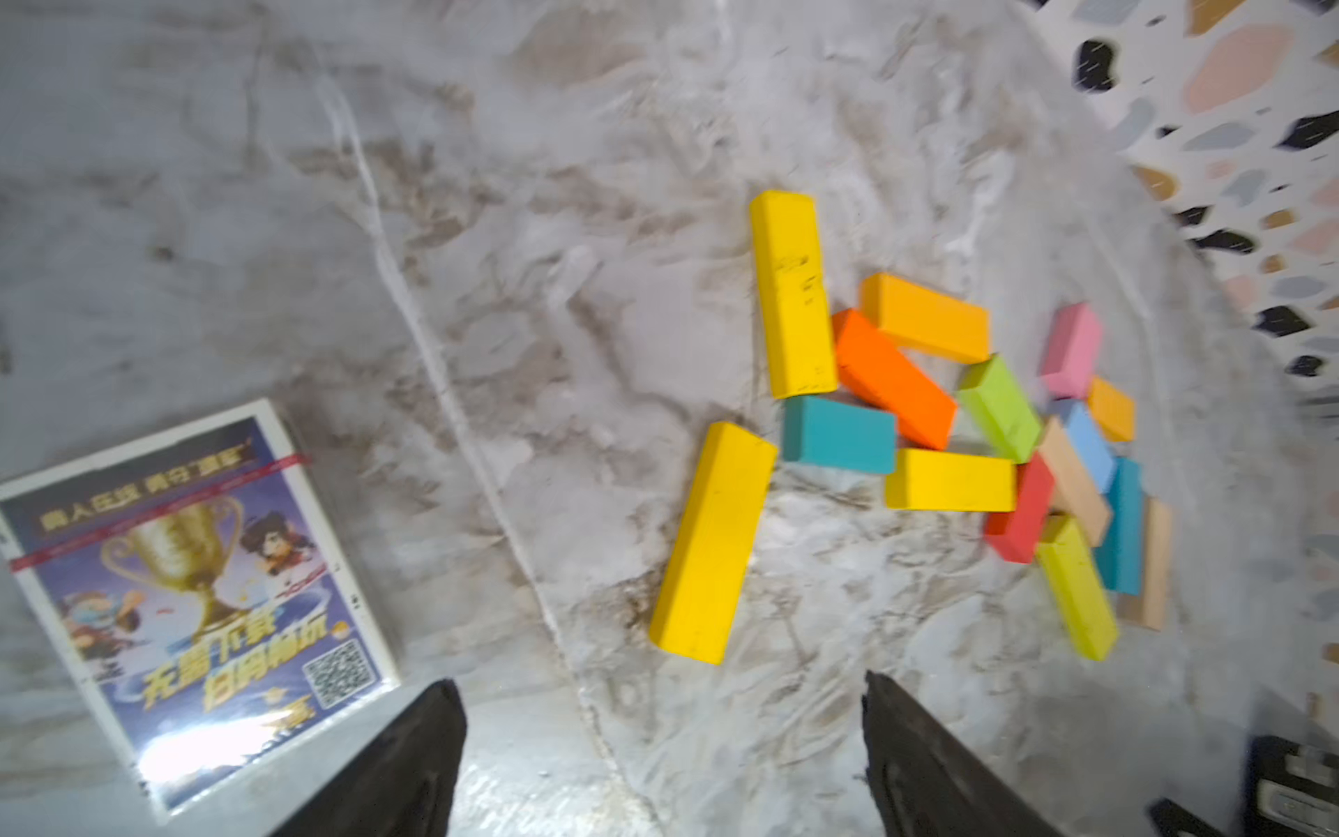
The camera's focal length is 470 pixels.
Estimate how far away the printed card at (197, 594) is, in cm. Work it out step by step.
Real size ≈ 8.9 cm
Edge pixels: (118, 446), (285, 757)
Size in the image = √((285 - 118)² + (757 - 446)²) = 353 px
Distance from the camera = focal length × real size / size in the image = 470 × 8.9 / 353 = 11.8 cm
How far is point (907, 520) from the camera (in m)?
0.258
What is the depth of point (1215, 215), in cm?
44.0
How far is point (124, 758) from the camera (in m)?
0.118
